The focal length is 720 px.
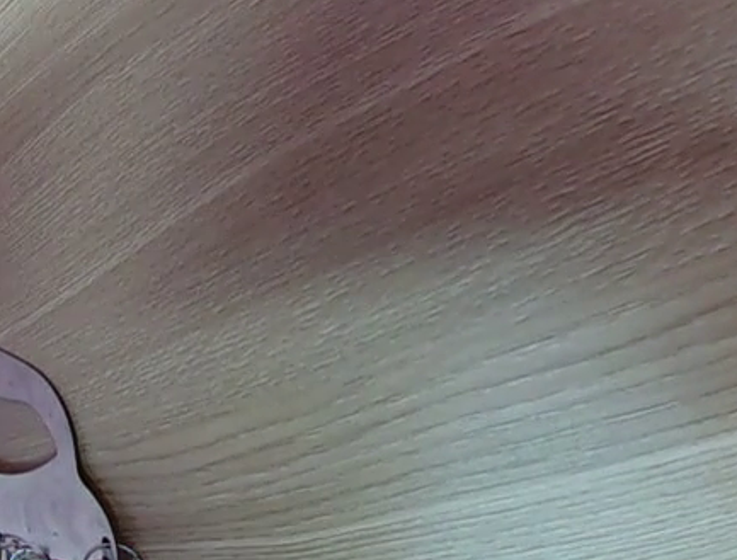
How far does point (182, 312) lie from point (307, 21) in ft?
0.262

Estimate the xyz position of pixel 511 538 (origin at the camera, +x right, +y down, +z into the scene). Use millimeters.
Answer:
(32, 59, 154)

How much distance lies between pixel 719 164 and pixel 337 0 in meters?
0.086

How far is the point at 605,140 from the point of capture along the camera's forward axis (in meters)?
0.129

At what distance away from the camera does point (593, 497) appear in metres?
0.144

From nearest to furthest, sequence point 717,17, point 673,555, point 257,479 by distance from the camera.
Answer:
1. point 717,17
2. point 673,555
3. point 257,479

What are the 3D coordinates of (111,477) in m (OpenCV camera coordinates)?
(-0.082, 0.062, 0.210)

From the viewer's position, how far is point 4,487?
24.2 centimetres

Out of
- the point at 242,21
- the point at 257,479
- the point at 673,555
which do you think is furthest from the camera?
the point at 257,479

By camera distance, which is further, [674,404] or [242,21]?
[242,21]

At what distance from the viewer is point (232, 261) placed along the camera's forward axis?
17.1 centimetres

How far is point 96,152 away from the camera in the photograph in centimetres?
18.5

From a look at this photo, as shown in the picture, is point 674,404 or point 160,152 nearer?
point 674,404

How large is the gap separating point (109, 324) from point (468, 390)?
10.6 centimetres

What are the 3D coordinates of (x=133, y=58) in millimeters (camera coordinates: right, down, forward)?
(-62, -58, 174)

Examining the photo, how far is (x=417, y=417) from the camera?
0.158 metres

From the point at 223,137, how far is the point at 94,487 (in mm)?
126

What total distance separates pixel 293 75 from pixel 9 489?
0.641 feet

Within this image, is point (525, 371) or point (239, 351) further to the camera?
point (239, 351)

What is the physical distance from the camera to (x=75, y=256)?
196 millimetres

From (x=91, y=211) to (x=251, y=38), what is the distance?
0.070m

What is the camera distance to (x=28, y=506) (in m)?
0.237

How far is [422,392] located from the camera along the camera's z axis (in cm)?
15.6
